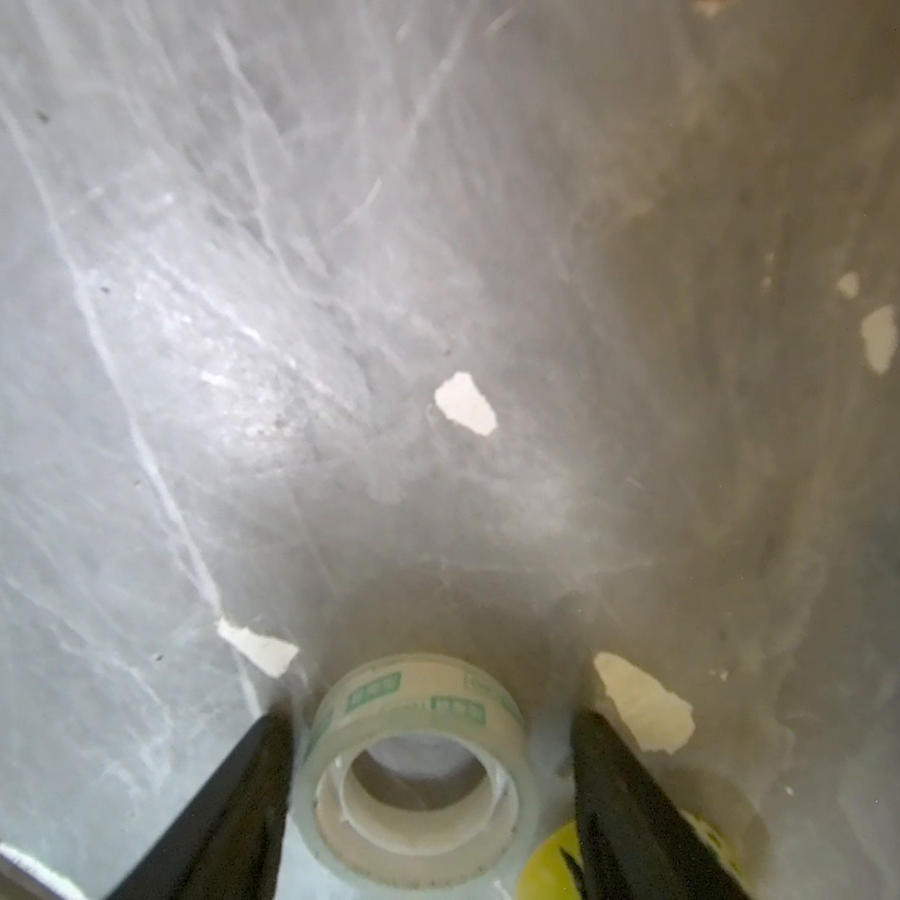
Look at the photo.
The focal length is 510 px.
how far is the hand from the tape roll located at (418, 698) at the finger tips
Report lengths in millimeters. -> 19
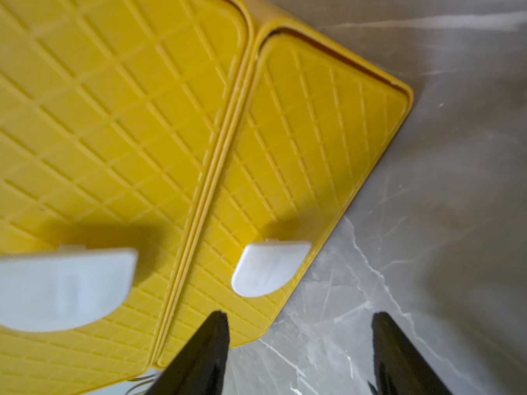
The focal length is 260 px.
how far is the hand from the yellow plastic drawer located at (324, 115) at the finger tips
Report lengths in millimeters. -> 72
